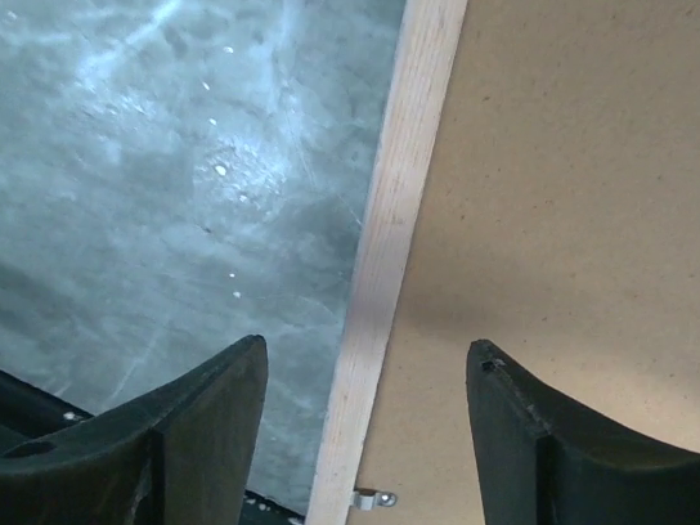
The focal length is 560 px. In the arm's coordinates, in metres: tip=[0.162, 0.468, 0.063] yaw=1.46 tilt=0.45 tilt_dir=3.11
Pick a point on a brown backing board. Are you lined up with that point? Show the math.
Brown backing board: pixel (671, 228)
Where the gripper would land: (375, 286)
Gap right in the picture ≈ 0.099 m
Gap up in the picture ≈ 0.017 m
Picture right, in the arm's axes = (cos(yaw), sin(yaw)) = (cos(1.46), sin(1.46)) = (0.111, 0.994)
Picture up, in the arm's axes = (-sin(yaw), cos(yaw)) = (-0.994, 0.111)
Move = gap right × picture right + gap up × picture up = 0.099 × (0.111, 0.994) + 0.017 × (-0.994, 0.111) = (-0.006, 0.100) m
New position = tip + move = (0.162, 0.468) + (-0.006, 0.100) = (0.156, 0.568) m
Length of the move = √((-0.006)² + 0.100²) = 0.100 m
Lined up (within 0.02 m)? 0.100 ≥ 0.02, so no
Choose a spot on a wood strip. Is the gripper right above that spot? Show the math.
Wood strip: pixel (427, 32)
Where the gripper would land: (375, 286)
Gap right in the picture ≈ 0.016 m
Gap up in the picture ≈ 0.077 m
Picture right, in the arm's axes = (cos(yaw), sin(yaw)) = (cos(1.46), sin(1.46)) = (0.111, 0.994)
Picture up, in the arm's axes = (-sin(yaw), cos(yaw)) = (-0.994, 0.111)
Move = gap right × picture right + gap up × picture up = 0.016 × (0.111, 0.994) + 0.077 × (-0.994, 0.111) = (-0.075, 0.024) m
New position = tip + move = (0.162, 0.468) + (-0.075, 0.024) = (0.087, 0.492) m
Length of the move = √((-0.075)² + 0.024²) = 0.079 m
Lined up (within 0.02 m)? 0.079 ≥ 0.02, so no
